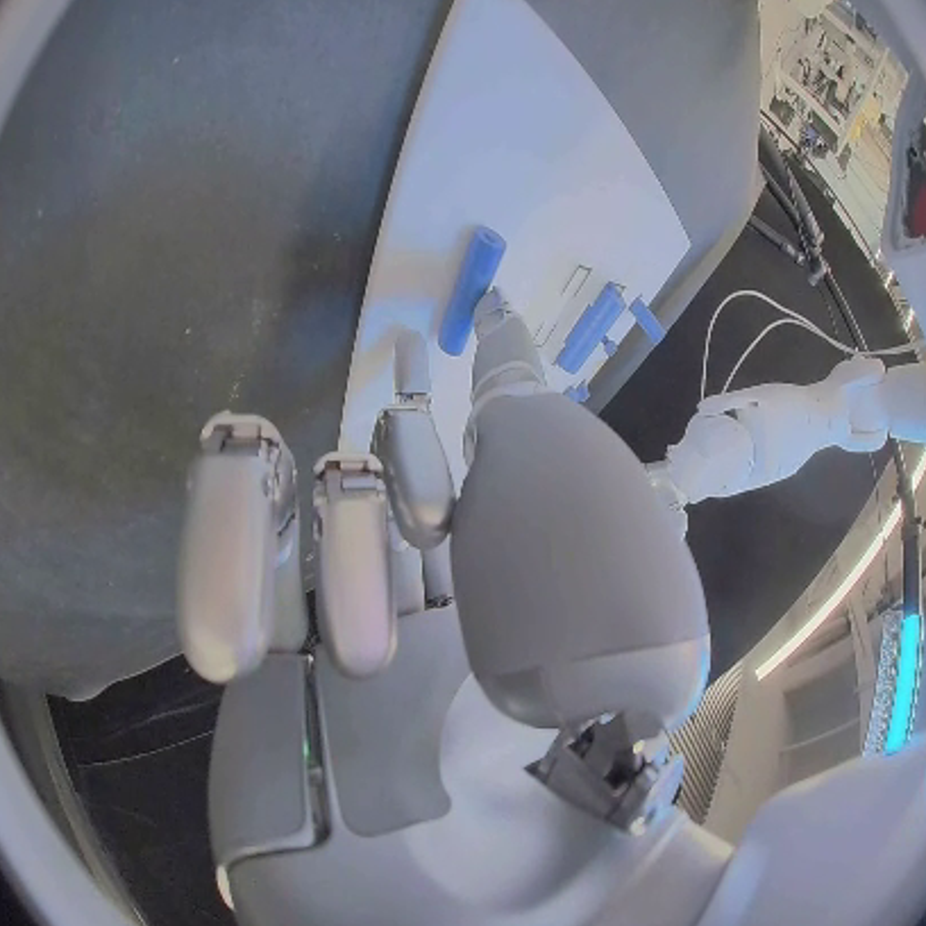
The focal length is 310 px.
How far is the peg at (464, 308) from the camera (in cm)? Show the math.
Actual size ≈ 5.3 cm
Edges: (449, 352), (491, 230)
Size in the image = sqrt((491 - 449)^2 + (352 - 230)^2) = 129 px
Distance from the camera = focal length * actual size / size in the image = 310 * 5.3 / 129 = 12.7 cm
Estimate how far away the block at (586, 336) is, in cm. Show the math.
Actual size ≈ 6.6 cm
Edges: (563, 369), (621, 288)
Size in the image = sqrt((621 - 563)^2 + (369 - 288)^2) = 100 px
Distance from the camera = focal length * actual size / size in the image = 310 * 6.6 / 100 = 20.5 cm
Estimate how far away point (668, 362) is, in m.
0.686
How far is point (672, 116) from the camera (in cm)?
13.2
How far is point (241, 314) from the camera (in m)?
0.083
